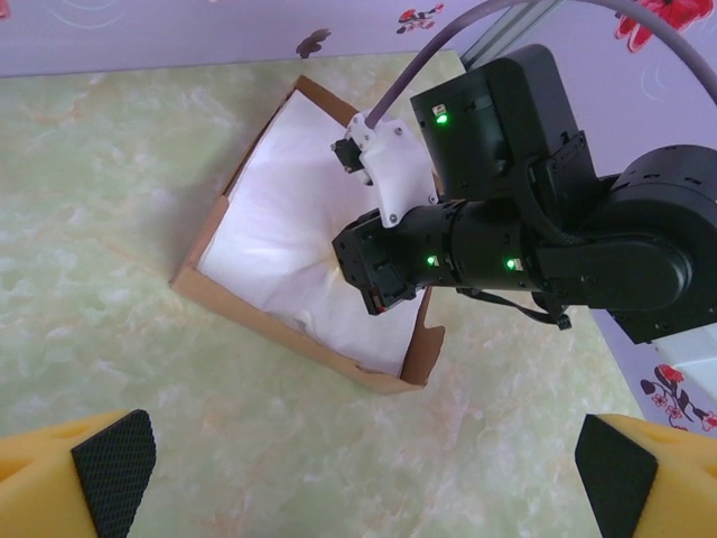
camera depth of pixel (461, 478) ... 411 mm
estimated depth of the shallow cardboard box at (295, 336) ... 319 mm
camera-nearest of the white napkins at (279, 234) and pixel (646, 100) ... The white napkins at (279, 234)
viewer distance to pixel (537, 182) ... 207 mm
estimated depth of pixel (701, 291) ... 174 mm
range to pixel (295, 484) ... 332 mm
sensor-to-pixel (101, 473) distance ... 77 mm
